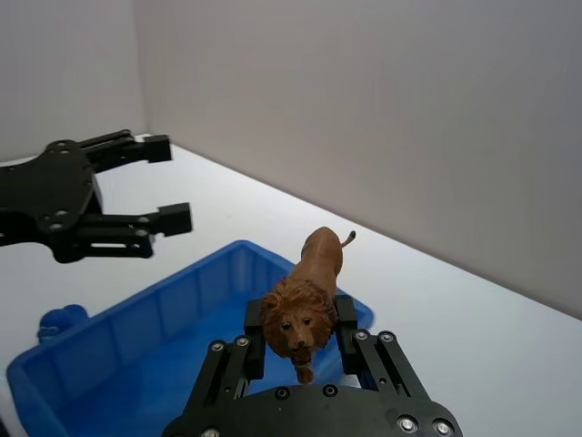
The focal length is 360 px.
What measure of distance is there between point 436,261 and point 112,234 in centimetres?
45.2

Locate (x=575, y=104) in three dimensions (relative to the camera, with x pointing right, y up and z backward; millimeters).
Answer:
(296, 119, -368)

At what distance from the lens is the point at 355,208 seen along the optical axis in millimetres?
593

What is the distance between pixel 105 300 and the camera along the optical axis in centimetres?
40.7

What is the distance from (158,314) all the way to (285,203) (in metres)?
0.338

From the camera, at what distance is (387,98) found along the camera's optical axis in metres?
0.491

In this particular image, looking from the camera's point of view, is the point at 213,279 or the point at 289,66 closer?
the point at 213,279

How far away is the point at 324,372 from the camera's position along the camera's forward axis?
0.271 m

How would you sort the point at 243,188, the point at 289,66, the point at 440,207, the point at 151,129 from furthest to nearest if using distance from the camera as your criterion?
the point at 151,129 → the point at 243,188 → the point at 289,66 → the point at 440,207

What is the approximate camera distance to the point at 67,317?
337mm

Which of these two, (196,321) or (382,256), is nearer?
(196,321)

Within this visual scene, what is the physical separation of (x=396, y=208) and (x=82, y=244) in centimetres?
44.5

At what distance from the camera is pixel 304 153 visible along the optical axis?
2.020ft

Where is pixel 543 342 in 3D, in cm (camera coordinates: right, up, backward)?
(28.4, -13.9, -39.7)

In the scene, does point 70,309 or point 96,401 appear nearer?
point 96,401

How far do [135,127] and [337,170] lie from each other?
1.803 ft

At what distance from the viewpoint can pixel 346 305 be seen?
0.531 ft

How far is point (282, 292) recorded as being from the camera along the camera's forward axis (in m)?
0.161

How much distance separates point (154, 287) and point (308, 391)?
0.838 ft

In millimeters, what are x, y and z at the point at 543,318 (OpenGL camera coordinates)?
(308, -120, -430)

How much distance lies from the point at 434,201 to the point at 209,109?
47.3 centimetres

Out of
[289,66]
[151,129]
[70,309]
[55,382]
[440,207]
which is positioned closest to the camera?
[55,382]

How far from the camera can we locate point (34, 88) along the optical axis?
26.76 inches
